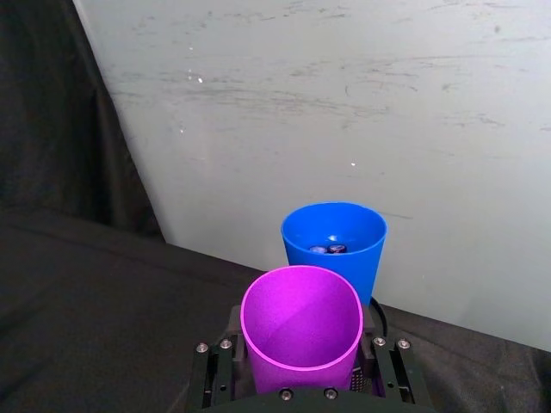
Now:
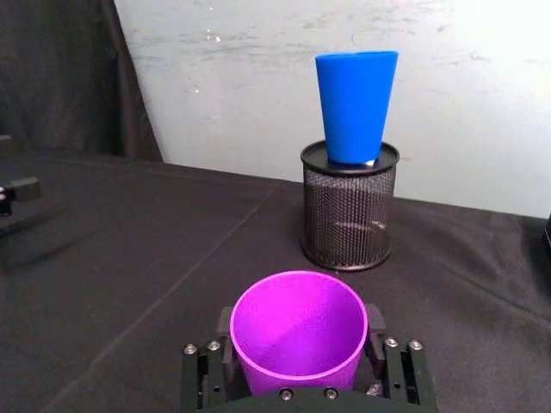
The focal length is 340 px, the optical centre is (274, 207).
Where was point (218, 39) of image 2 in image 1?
[200, 80]
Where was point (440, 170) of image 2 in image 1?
[444, 232]
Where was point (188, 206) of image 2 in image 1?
[158, 317]
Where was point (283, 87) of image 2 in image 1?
[272, 134]
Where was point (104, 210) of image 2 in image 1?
[65, 320]
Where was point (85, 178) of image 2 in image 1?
[52, 260]
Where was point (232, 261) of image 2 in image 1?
out of view
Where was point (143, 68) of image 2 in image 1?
[124, 104]
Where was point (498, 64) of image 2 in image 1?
[511, 129]
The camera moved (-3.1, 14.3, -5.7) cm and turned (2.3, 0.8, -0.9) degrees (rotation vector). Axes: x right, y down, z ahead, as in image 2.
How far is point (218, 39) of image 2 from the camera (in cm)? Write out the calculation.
Match in image 1: (200, 80)
Lens distortion: small
Corrected for the turn = (200, 80) rotated by (-2.3, -0.8, 0.9) degrees = (198, 94)
Disparity in y = 94 - 39 = 55 px
Pixels from centre = 94 - 207 = -113 px
Depth = (focal length * move down - pixels from centre * move ahead) / disparity = (340 * 14.3 - (-113) * (-5.7)) / 55 = (4862 - 644.1) / 55 = 4217.9 / 55 = 76.7 cm
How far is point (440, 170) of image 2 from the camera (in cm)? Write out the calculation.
Match in image 1: (444, 232)
Lens distortion: small
Corrected for the turn = (444, 232) rotated by (-2.3, -0.8, 0.9) degrees = (438, 248)
Disparity in y = 248 - 170 = 78 px
Pixels from centre = 248 - 207 = 41 px
Depth = (focal length * move down - pixels from centre * move ahead) / disparity = (340 * 14.3 - 41 * (-5.7)) / 78 = (4862 - (-233.7)) / 78 = 5095.7 / 78 = 65.3 cm
